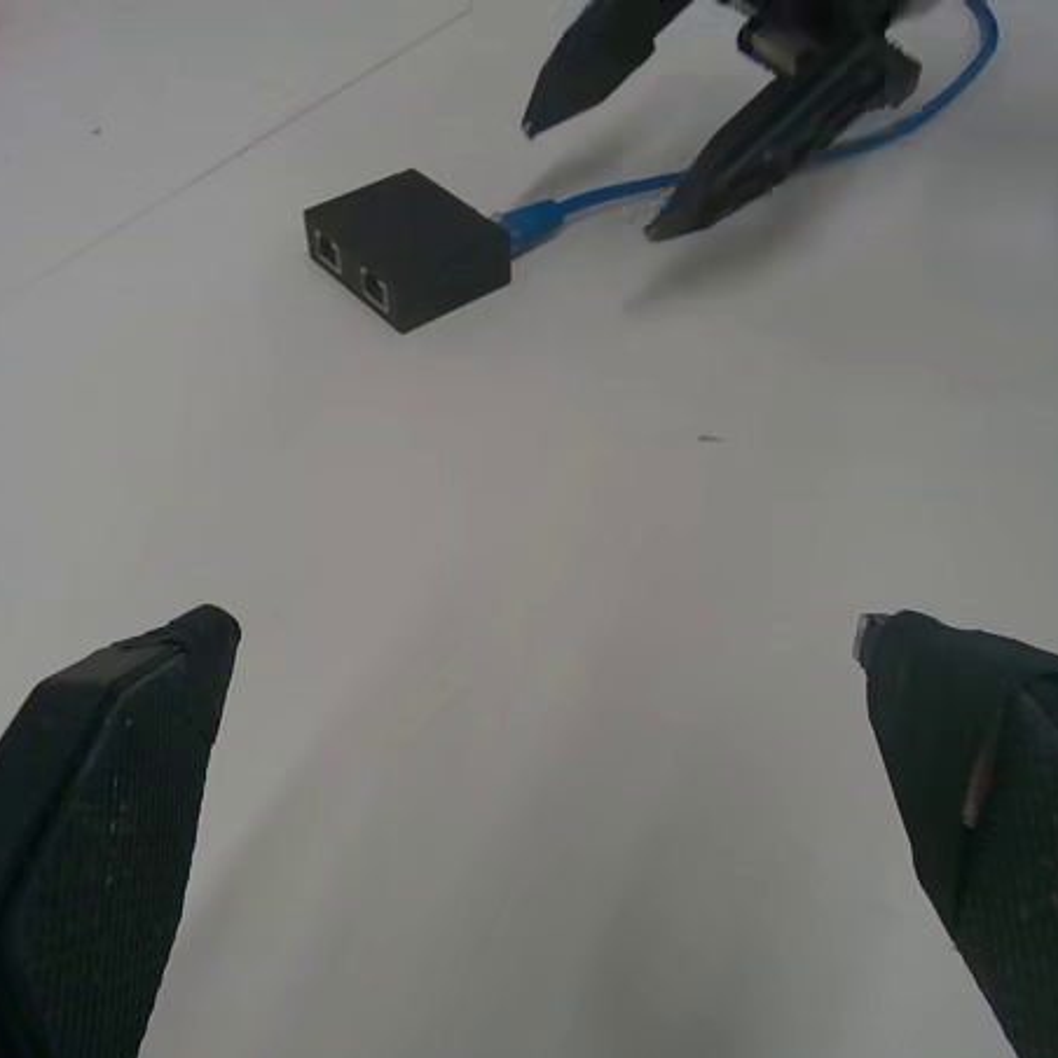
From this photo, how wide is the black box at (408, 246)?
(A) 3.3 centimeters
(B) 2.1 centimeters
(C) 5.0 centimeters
(C)
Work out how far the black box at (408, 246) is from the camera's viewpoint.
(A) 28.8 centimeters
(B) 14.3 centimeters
(A)
